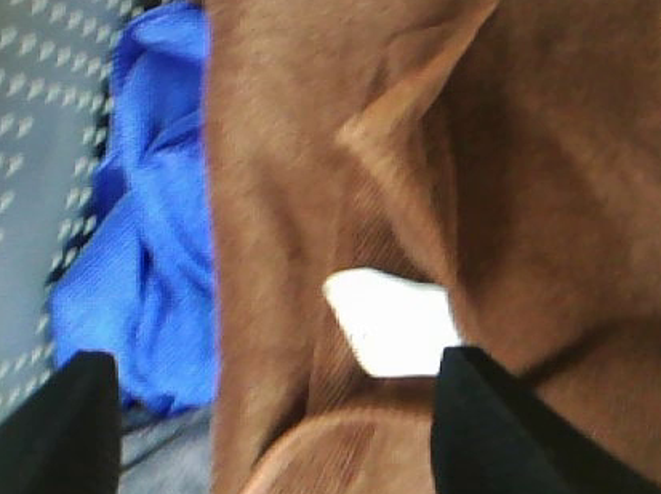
| pixel of the small white tag | <391, 320> |
| the point at <263, 254> range from camera (cm) | 21.6 |
| depth to the point at <364, 392> (cm) | 20.1 |
| grey perforated basket position in the image | <36, 122> |
| towel (x, y) | <405, 122> |
| blue cloth position in the image | <148, 248> |
